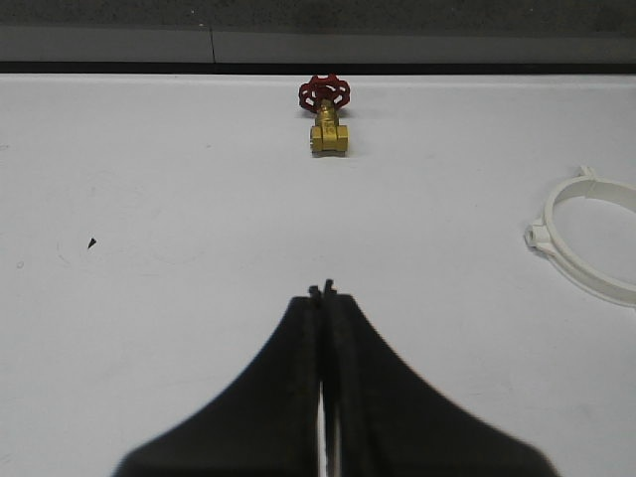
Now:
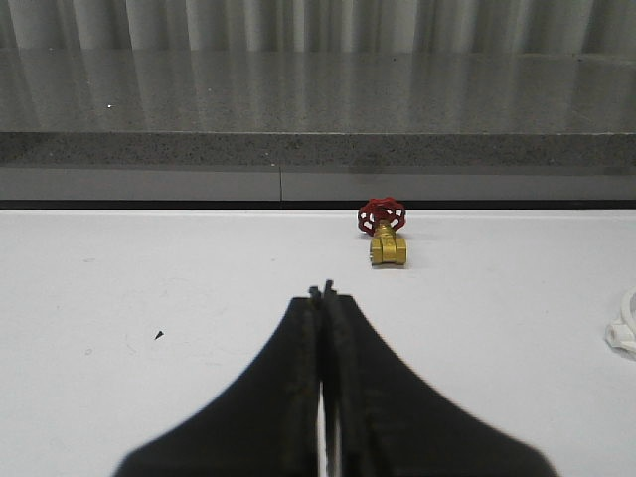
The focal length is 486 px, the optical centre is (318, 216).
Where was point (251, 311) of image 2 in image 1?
[187, 212]
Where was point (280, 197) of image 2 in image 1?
[213, 58]
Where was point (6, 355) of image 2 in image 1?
out of view
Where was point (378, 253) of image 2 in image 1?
[318, 142]
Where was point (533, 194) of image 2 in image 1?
[486, 58]
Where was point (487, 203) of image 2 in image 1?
[438, 67]
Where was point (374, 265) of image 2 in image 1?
[314, 153]
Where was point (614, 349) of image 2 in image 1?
[530, 248]
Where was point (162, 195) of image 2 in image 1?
[74, 56]
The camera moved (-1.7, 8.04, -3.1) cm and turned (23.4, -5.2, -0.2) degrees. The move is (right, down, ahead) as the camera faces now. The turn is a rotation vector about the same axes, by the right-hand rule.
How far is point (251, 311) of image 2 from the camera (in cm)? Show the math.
Match in image 1: (187, 212)
Lens distortion: small
Corrected for the turn = (187, 212) rotated by (-23.4, 5.2, 0.2) degrees = (225, 419)
Shift in y = 419 - 311 = 108 px
Pixels from centre = 419 - 216 = 203 px
Depth = (focal length · move down - pixels from centre · move ahead) / shift = (486 · 8.04 - 203 · (-3.1)) / 108 = (3907.44 - (-629.3)) / 108 = 4536.74 / 108 = 42.0 cm
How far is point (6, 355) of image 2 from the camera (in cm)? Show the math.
Match in image 1: out of view, so can't triangulate
Depth by eye ≈ 37.0 cm
